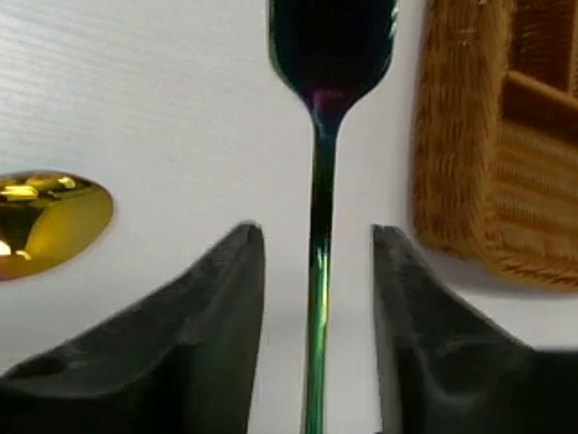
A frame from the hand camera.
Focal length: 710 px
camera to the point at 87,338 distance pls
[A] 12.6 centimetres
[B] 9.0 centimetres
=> [B] 9.0 centimetres
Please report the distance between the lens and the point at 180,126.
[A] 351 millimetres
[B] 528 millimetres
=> [A] 351 millimetres
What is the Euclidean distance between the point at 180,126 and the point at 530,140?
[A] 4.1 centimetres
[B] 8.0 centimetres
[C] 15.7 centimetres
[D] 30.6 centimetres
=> [D] 30.6 centimetres
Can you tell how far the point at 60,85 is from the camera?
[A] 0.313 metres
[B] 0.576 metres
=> [A] 0.313 metres
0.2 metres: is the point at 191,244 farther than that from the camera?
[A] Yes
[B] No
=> [A] Yes
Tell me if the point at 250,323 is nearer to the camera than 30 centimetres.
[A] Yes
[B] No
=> [A] Yes
